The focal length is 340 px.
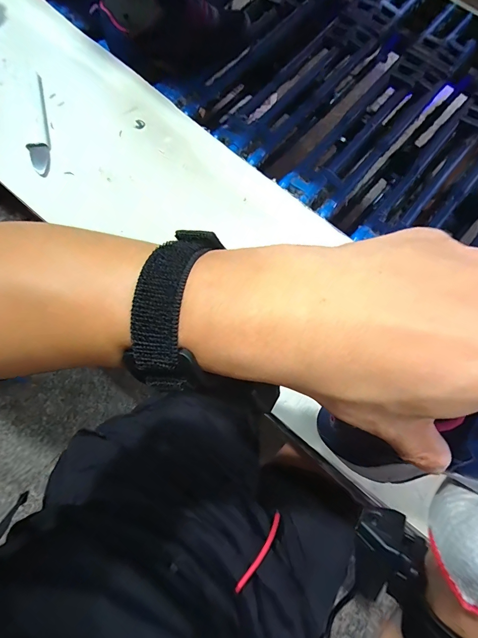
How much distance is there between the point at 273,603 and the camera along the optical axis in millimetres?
387

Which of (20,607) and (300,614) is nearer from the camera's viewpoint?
(20,607)

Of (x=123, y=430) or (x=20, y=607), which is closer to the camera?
(x=20, y=607)

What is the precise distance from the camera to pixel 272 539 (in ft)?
1.362

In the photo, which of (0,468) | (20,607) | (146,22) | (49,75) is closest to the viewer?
(20,607)

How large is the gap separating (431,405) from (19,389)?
1246mm

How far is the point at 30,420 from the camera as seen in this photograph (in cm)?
106.3

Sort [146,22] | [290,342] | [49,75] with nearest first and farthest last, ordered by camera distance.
1. [290,342]
2. [49,75]
3. [146,22]

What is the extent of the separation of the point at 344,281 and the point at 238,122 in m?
0.521

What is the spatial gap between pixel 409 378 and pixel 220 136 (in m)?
0.521

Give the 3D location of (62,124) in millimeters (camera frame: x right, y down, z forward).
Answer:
(-248, -272, 476)

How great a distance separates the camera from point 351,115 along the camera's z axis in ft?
1.859

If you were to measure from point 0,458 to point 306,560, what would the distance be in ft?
3.309

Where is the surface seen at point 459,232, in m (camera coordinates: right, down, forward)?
(0.489, -0.192, 0.752)

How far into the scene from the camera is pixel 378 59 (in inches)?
33.25

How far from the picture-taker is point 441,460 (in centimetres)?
17.8

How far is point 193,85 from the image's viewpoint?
0.557 meters

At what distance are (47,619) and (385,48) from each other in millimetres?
1191

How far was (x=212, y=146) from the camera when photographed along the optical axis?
441 mm

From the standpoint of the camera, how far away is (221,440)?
50.3 cm

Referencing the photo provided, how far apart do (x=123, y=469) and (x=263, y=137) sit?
54.2 centimetres

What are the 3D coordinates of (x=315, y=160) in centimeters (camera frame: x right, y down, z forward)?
(12.2, -25.3, 54.4)

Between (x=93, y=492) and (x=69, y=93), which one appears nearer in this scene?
(x=93, y=492)
